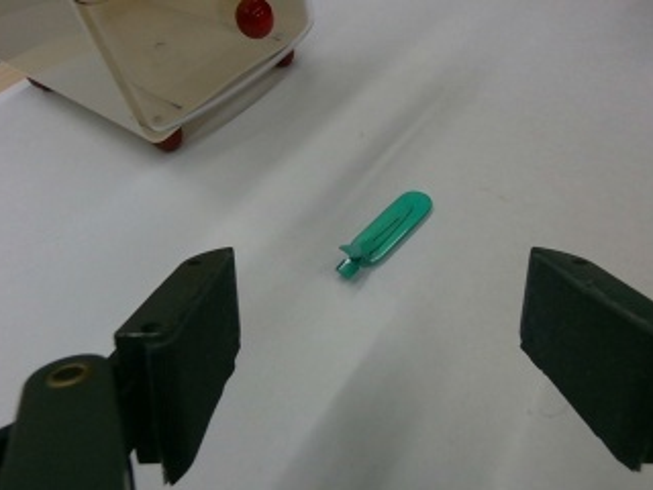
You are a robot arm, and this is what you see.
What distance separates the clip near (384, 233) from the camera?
19.0 centimetres
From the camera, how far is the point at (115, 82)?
19.6 centimetres
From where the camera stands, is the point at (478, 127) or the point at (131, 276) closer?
The point at (131, 276)
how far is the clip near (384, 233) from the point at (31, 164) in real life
21.1 centimetres
